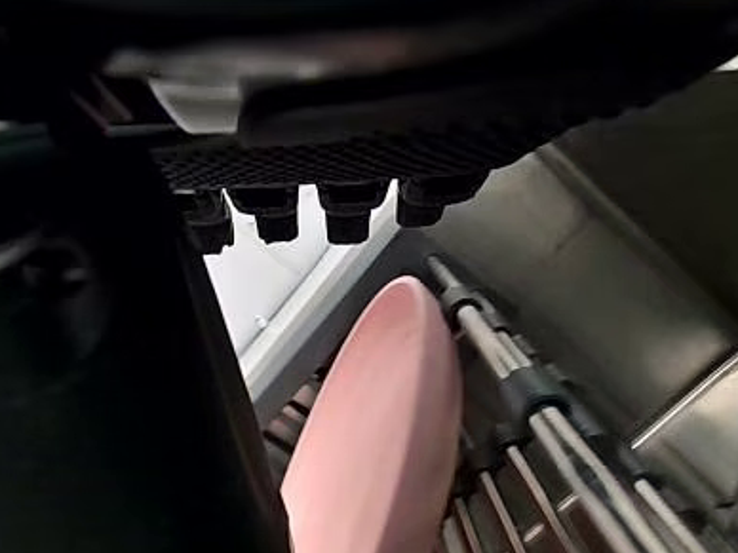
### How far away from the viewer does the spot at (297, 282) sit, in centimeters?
45.8

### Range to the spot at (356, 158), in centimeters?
7.7

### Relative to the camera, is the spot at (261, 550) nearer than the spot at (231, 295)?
Yes

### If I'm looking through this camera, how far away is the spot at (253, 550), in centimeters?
6.0

